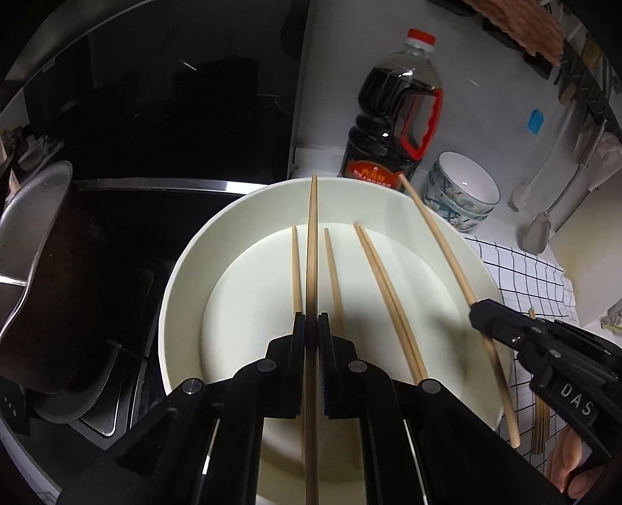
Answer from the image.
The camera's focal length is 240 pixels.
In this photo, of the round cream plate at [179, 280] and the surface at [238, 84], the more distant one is the surface at [238, 84].
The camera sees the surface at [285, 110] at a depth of 23.4 centimeters.
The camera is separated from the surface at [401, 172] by 25.8 centimeters.
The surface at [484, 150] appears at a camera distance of 30.6 centimeters.
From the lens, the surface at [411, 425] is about 6.0 centimeters away.
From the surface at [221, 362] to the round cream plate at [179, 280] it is 7.4 centimeters.
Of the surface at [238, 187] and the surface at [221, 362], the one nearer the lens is the surface at [221, 362].
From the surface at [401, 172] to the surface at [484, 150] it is 22.1 centimeters.
